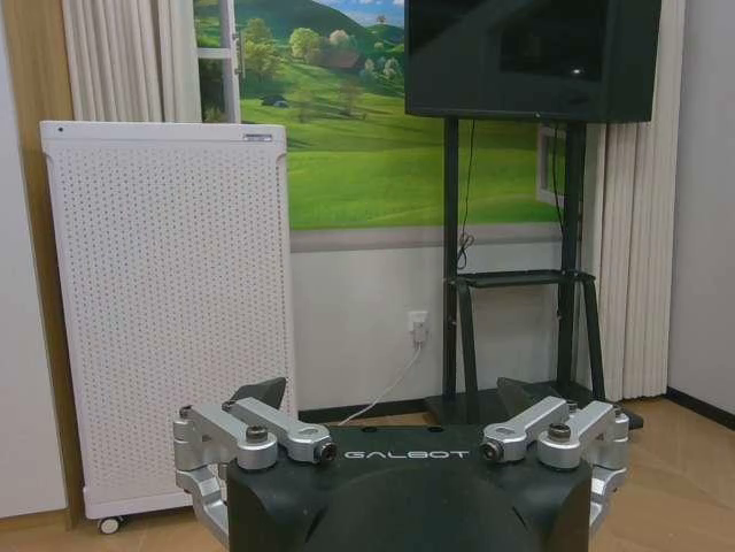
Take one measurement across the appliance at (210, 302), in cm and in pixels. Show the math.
Actual size ≈ 54.3 cm
Opposite edges: (65, 320), (290, 293)
Apparent size = √((290 − 65)² + (320 − 293)²) = 227 px
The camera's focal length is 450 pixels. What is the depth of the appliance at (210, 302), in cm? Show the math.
Depth = focal length × actual size ÷ apparent size = 450 × 54.3 ÷ 227 = 107.6 cm
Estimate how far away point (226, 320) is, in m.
1.164
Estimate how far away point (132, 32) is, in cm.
134.3
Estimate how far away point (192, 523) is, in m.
1.214
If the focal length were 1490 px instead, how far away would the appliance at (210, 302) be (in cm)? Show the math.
Depth = focal length × actual size ÷ apparent size = 1490 × 54.3 ÷ 227 = 356.4 cm
